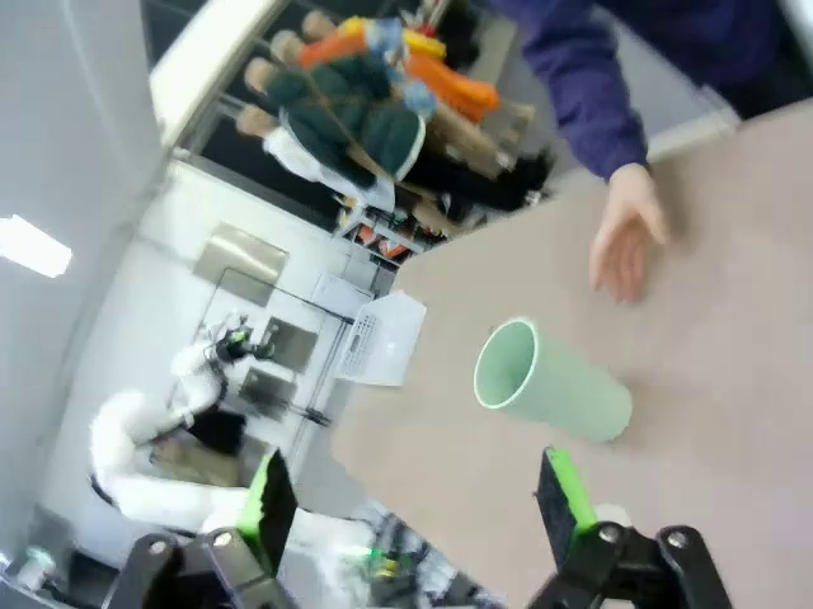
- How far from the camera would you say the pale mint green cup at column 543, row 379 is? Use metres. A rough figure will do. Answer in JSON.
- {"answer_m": 0.37}
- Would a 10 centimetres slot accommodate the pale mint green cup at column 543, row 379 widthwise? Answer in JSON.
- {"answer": true}
